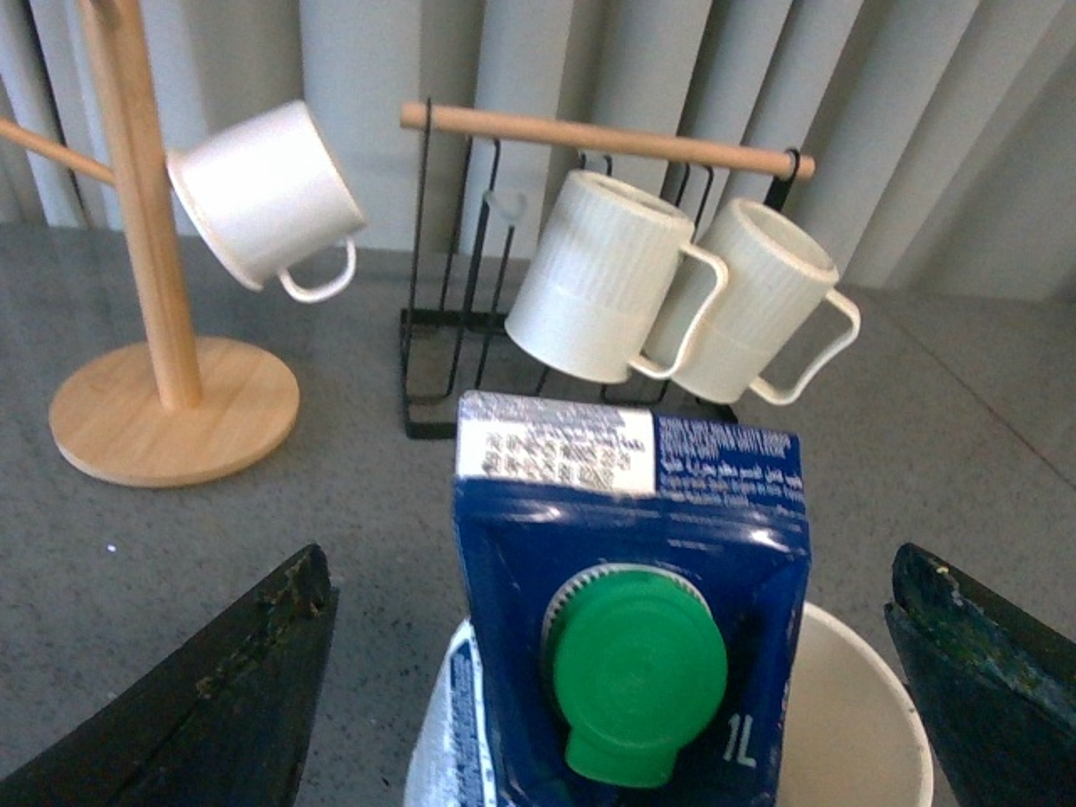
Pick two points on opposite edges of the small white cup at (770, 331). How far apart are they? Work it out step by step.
Physical size ≈ 10.6 cm
Opposite edges: (758, 393), (792, 222)
Apparent size = √((792 - 758)² + (393 - 222)²) = 174 px
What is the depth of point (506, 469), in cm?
11.5
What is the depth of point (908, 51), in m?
0.560
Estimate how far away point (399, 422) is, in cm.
42.2
